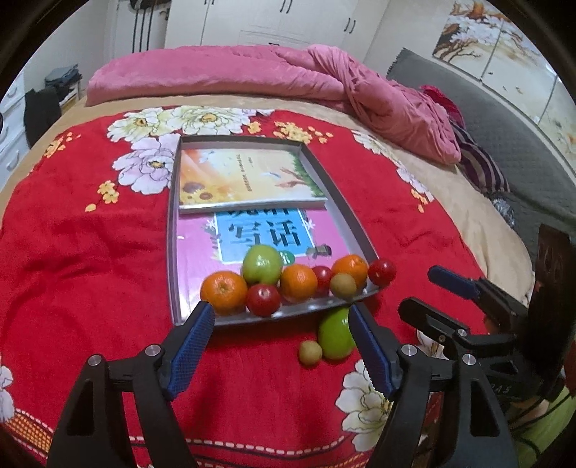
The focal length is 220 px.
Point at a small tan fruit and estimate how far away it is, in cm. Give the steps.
Location: (344, 285)
Edge pixels: (329, 287), (356, 284)
Size in pixels = sqrt((356 - 329)^2 + (287 - 284)^2) = 27 px
True size ≈ 2.6 cm
Depth = focal length * true size / size in pixels = 220 * 2.6 / 27 = 21.2 cm
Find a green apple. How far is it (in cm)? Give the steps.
Location: (262, 265)
Edge pixels: (242, 264), (283, 264)
Size in pixels = 283 - 242 = 41 px
True size ≈ 3.7 cm
Depth = focal length * true size / size in pixels = 220 * 3.7 / 41 = 19.9 cm
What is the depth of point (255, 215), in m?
0.28
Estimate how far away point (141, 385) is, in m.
0.05
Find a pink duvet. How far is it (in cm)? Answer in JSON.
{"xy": [252, 76], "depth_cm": 53.9}
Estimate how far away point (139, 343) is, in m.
0.15
